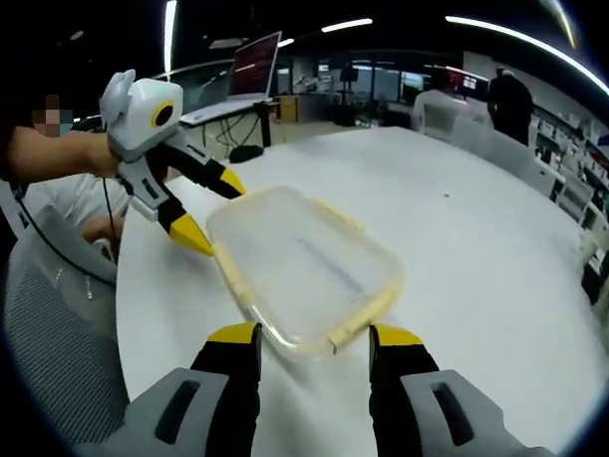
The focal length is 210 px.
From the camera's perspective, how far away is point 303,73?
4205 millimetres

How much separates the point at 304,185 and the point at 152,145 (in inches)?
11.20

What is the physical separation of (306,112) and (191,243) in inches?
201.63

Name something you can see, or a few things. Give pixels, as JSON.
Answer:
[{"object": "box", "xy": [305, 267]}]

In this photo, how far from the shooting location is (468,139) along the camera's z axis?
0.702 meters

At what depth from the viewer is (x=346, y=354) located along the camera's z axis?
155 millimetres

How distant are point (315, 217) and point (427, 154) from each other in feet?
1.927

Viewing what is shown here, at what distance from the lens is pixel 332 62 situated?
3699mm

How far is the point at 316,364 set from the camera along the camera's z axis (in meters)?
0.150

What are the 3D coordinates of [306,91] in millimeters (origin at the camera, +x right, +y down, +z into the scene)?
(23, -3409, 4451)

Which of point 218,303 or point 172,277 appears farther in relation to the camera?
point 172,277

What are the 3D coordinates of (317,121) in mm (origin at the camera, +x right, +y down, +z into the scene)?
(297, -2597, 4641)

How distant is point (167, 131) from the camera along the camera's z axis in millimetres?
166

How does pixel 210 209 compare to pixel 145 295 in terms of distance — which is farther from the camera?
pixel 210 209

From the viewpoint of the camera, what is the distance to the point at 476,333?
0.144 meters

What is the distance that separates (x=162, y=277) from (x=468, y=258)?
16.35 inches

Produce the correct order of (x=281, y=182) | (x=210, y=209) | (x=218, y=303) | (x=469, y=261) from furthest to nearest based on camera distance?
(x=281, y=182) → (x=210, y=209) → (x=469, y=261) → (x=218, y=303)

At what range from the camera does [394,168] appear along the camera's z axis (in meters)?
0.464
